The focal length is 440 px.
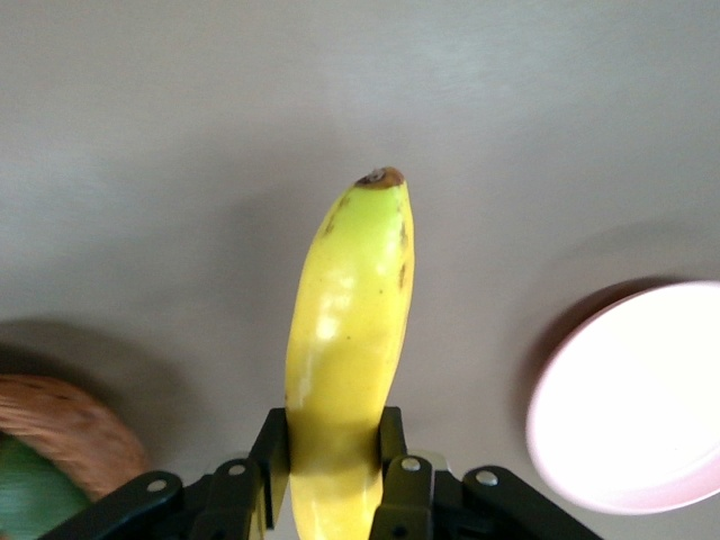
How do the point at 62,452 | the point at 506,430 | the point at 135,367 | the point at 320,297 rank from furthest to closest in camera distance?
1. the point at 506,430
2. the point at 135,367
3. the point at 62,452
4. the point at 320,297

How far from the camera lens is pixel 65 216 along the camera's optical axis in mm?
278

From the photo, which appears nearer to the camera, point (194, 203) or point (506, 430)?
point (194, 203)

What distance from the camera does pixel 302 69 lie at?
0.838ft

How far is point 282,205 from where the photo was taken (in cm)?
28.1

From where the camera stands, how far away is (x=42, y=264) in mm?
288

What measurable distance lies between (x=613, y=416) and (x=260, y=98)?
13.50 inches

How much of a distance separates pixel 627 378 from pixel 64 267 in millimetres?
408

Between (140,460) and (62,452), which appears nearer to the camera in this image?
(62,452)

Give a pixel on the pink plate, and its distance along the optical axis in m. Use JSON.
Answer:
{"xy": [640, 406], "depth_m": 0.333}

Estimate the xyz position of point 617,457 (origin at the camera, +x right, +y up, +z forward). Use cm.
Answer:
(20.4, -14.9, 34.5)

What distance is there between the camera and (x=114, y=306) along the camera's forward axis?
29.9 cm

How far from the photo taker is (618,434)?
339mm

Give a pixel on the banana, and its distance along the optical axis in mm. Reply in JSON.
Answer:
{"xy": [349, 304], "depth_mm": 127}

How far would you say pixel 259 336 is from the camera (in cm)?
31.1

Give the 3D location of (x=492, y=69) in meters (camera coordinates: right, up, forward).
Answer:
(0.077, 0.121, 0.259)

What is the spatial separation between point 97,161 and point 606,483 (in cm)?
44.2

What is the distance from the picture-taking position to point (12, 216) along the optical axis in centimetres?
27.7

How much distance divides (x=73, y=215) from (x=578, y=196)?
329 mm
